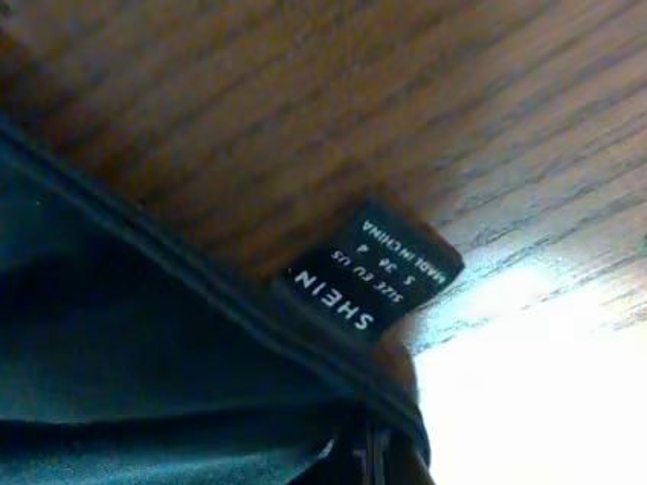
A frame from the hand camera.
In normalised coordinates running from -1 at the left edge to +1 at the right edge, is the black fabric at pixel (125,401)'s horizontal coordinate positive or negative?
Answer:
Negative
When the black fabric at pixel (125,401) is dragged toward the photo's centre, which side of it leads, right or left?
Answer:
Right
